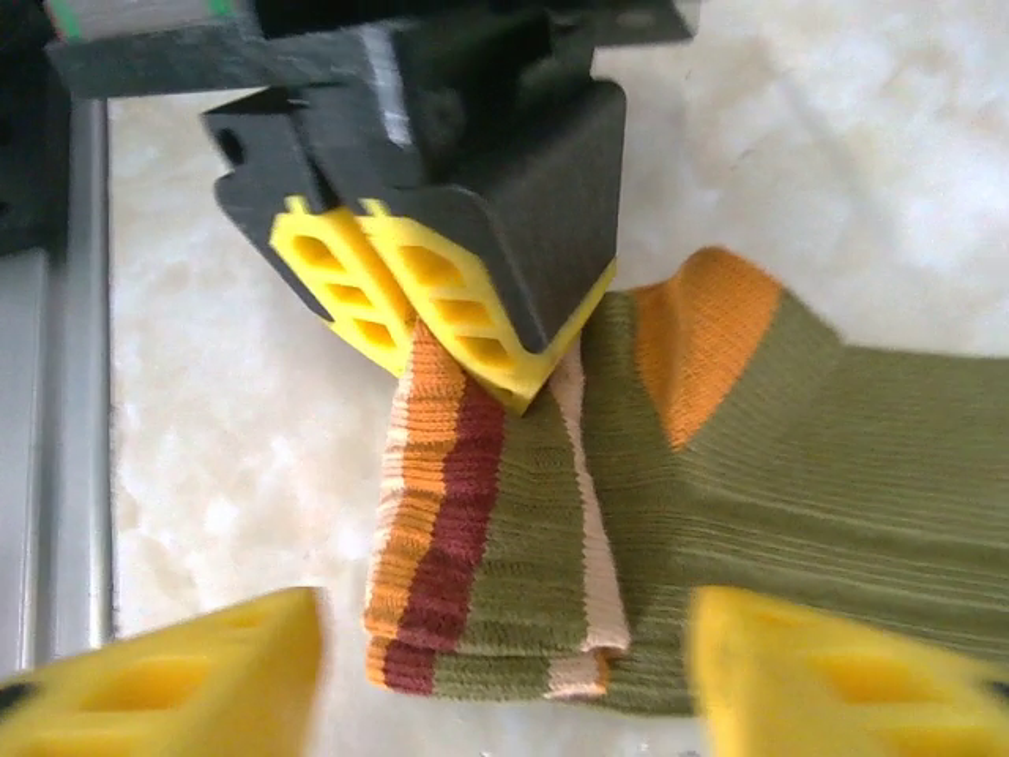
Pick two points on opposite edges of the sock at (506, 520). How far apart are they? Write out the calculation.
Actual size ≈ 4.6 cm
Edge pixels: (380, 505), (604, 533)
Size in the image = √((604 - 380)² + (533 - 505)²) = 226 px
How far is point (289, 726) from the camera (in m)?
0.077
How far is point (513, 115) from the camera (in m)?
0.100
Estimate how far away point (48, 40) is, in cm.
22.0
